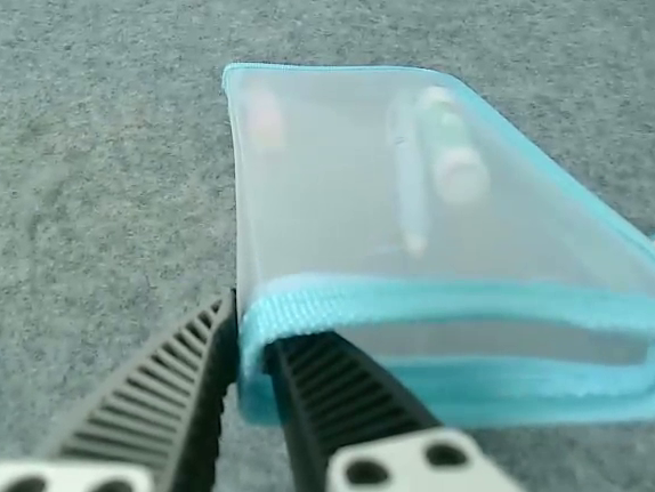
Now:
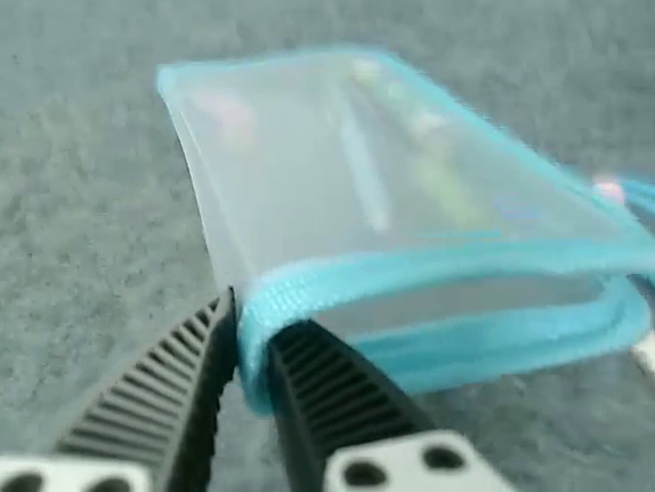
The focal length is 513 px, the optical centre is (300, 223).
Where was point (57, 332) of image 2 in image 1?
[91, 320]
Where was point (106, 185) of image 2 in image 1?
[149, 178]
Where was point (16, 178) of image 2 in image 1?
[60, 164]
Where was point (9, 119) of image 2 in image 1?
[57, 106]
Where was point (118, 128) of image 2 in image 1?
[163, 123]
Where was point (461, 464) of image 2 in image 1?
on the gripper
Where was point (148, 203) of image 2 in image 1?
[189, 200]
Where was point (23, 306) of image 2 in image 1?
[59, 291]
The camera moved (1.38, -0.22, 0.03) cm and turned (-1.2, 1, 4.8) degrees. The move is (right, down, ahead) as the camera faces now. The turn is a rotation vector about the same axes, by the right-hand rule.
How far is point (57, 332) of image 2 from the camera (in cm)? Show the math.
In image 1: (91, 320)
Lens distortion: small
Without the rotation = (91, 320) rotated by (1.2, -1, -4.8) degrees = (90, 327)
Parallax in x = 90 − 57 = 33 px
Pixels from centre = 90 − 300 = -210 px
Depth = (focal length × move right − pixels from centre × move ahead) ÷ parallax = (513 × 1.38 − (-210) × 0.03) ÷ 33 = (707.94 − (-6.3)) ÷ 33 = 714.24 ÷ 33 = 21.6 cm
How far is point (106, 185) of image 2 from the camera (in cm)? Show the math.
In image 1: (149, 178)
Lens distortion: small
Without the rotation = (149, 178) rotated by (1.2, -1, -4.8) degrees = (135, 180)
Parallax in x = 135 − 106 = 29 px
Pixels from centre = 135 − 300 = -165 px
Depth = (focal length × move right − pixels from centre × move ahead) ÷ parallax = (513 × 1.38 − (-165) × 0.03) ÷ 29 = (707.94 − (-4.95)) ÷ 29 = 712.89 ÷ 29 = 24.6 cm
